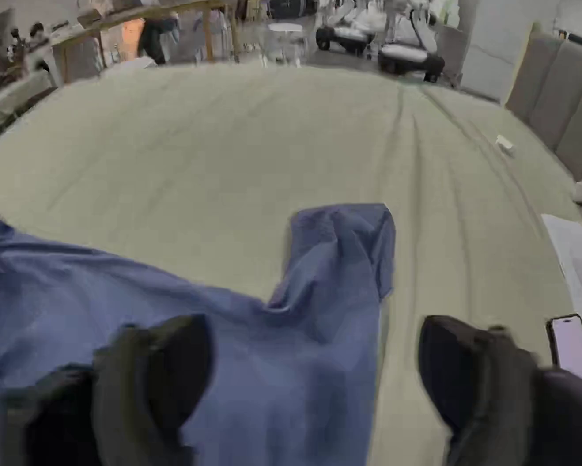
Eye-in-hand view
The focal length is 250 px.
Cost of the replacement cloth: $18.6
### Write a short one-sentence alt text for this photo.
A blue piece of fabric lies on a beige-covered surface between two dark, blurry gripper parts.

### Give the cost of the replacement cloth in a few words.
$18.6

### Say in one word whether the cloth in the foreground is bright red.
No

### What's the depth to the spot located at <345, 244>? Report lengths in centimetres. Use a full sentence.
The spot located at <345, 244> has a depth from the camera of 23.5 centimeters.

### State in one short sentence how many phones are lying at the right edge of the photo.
There is one phone at the right edge.

